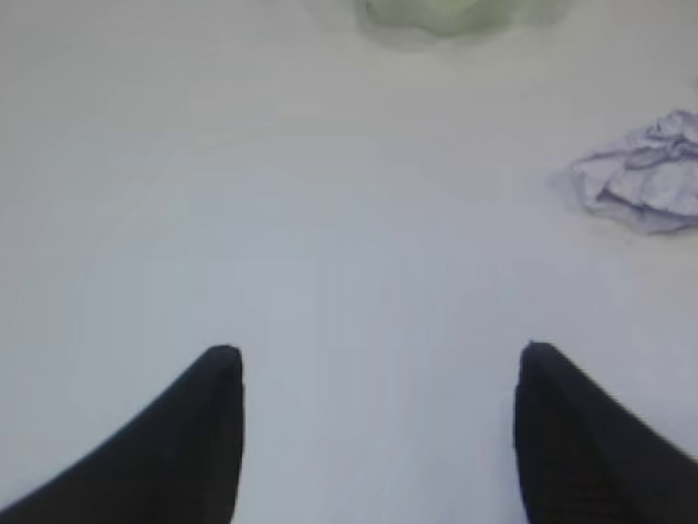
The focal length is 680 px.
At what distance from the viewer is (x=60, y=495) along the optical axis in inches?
3.06

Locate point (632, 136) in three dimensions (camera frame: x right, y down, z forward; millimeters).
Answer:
(172, -76, 406)

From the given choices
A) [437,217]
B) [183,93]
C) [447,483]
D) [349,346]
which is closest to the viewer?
[447,483]

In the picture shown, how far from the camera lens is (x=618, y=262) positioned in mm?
407

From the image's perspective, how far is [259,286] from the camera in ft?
1.35

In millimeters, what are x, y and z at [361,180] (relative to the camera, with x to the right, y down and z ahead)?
(8, -55, 455)

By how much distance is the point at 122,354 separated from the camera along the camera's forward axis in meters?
0.39

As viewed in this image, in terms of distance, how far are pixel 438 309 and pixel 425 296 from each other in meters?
0.01

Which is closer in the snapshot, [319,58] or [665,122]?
[665,122]

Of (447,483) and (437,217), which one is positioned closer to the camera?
(447,483)

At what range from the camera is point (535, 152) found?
1.509 feet

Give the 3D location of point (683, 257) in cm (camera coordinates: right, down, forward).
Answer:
(20.1, -0.3, 40.7)

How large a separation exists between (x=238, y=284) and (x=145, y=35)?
264 mm

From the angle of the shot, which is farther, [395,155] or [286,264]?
[395,155]

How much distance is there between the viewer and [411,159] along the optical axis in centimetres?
46.3

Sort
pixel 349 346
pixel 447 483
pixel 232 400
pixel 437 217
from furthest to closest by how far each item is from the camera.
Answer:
pixel 437 217
pixel 349 346
pixel 447 483
pixel 232 400

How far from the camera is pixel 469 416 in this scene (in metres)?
0.36

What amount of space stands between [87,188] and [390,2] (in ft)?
0.91

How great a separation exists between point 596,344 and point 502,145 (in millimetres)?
156

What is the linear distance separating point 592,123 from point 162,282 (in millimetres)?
310

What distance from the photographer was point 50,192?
46.2 cm

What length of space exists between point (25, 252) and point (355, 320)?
214 millimetres

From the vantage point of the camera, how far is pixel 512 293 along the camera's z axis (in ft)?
1.31
